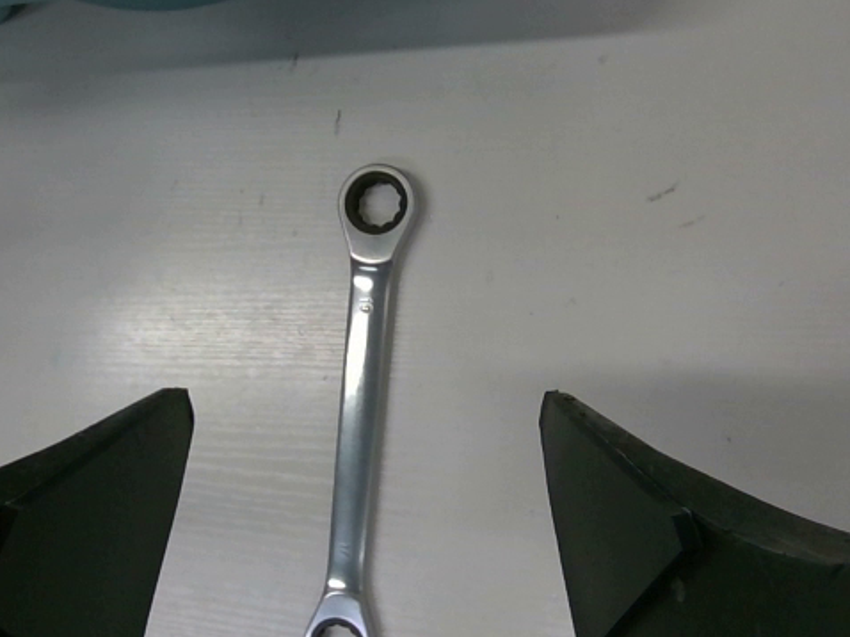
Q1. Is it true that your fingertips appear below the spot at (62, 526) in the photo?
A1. no

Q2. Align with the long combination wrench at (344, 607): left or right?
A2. left

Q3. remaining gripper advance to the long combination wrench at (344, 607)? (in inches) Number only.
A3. 0.8

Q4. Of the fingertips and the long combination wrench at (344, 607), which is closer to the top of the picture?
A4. the fingertips

